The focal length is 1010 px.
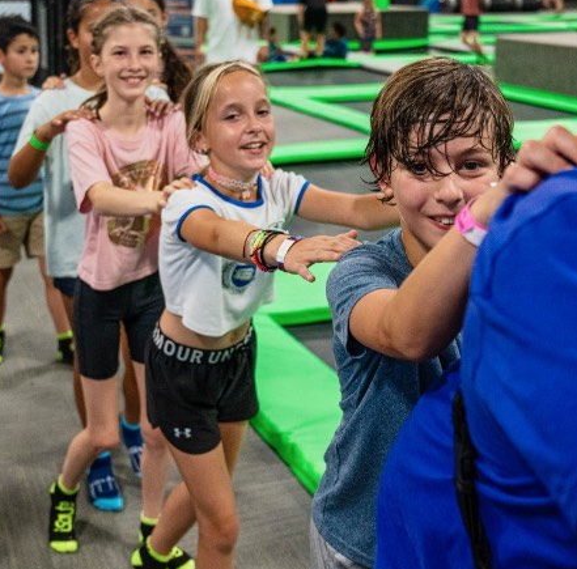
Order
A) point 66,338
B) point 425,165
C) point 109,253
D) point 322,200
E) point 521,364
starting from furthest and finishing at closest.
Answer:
point 66,338, point 109,253, point 322,200, point 425,165, point 521,364

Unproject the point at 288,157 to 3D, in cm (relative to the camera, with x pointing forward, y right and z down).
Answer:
(692, 0, -87)

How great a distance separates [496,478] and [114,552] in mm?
2274

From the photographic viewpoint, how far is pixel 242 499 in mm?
3106

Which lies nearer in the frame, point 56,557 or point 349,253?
point 349,253

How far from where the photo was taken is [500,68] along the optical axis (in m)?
12.0

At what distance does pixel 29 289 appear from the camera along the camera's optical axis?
5.24 metres

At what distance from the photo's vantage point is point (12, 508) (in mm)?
3118

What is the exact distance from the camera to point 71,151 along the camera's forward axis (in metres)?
2.71

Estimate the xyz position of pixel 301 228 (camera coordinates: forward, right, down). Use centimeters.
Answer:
(579, 8, -32)

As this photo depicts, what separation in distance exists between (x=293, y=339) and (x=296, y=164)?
2.98 metres

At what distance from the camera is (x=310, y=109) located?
961 cm

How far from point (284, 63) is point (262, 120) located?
1148cm

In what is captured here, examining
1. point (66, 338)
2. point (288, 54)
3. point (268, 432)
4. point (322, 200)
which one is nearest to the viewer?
point (322, 200)

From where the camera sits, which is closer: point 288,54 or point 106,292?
point 106,292

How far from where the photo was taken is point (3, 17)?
165 inches

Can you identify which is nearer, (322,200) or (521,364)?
(521,364)

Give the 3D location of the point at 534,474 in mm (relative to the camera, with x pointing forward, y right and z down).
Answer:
(717, 175, 135)

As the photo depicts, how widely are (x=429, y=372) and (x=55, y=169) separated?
88.3 inches

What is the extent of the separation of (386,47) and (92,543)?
45.2 feet

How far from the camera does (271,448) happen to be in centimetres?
343

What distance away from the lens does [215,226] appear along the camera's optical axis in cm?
190

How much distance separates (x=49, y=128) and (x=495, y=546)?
7.77 feet
